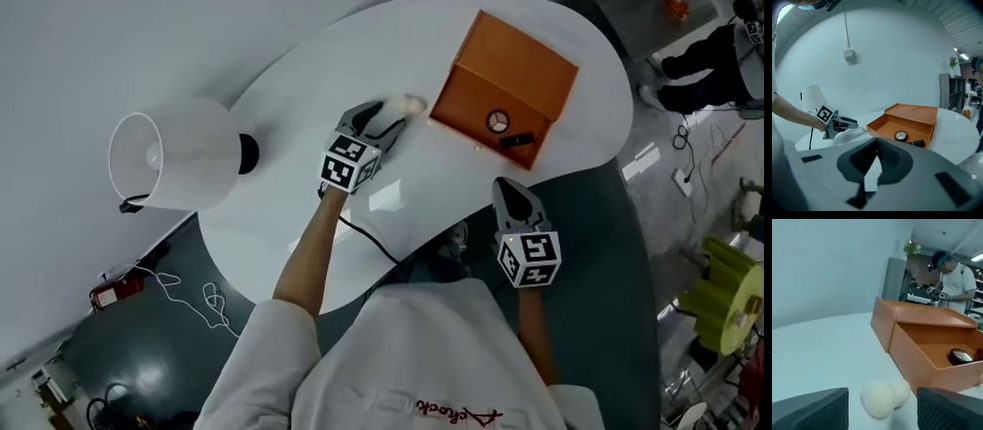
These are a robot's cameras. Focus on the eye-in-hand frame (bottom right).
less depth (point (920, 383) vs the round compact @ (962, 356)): point (920, 383)
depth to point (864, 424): 12.8 cm
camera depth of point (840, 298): 52.6 cm
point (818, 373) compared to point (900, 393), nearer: point (900, 393)
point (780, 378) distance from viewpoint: 15.7 cm
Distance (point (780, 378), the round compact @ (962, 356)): 30.6 cm
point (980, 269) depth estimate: 342.3 cm
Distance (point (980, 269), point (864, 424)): 483.7 cm
